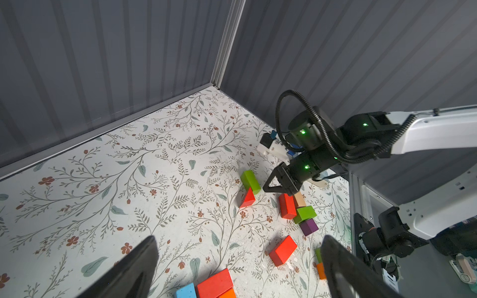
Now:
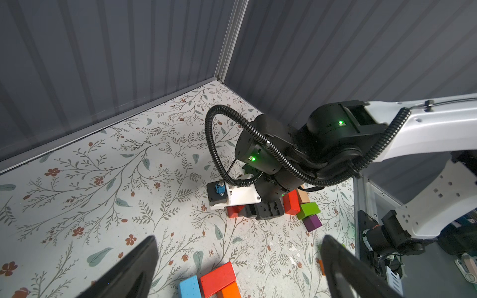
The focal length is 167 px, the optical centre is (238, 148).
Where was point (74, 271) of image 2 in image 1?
[68, 281]
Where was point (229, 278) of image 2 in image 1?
[226, 284]
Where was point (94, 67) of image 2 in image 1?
[90, 75]
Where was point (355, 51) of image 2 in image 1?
[347, 58]
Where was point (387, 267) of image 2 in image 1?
[383, 270]
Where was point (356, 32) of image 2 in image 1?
[347, 40]
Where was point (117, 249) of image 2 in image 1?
[112, 258]
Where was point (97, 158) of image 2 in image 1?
[92, 165]
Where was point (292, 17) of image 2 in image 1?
[285, 25]
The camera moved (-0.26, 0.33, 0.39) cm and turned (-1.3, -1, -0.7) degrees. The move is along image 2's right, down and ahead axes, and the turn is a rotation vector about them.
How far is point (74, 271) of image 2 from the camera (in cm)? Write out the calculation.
Same point in image 1: (68, 281)
Lens distortion: small, but non-square pixels can throw off triangulation
Depth: about 24.8 cm
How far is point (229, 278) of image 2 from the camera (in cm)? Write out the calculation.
Same point in image 1: (226, 284)
Lens distortion: small, but non-square pixels can throw off triangulation
Depth: about 28.9 cm
